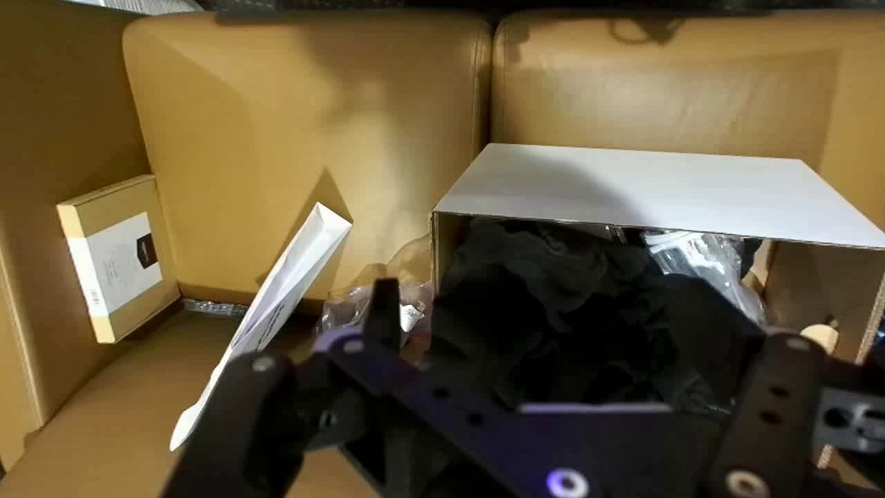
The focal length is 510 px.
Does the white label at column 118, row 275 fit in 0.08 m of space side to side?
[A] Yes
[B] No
[B]
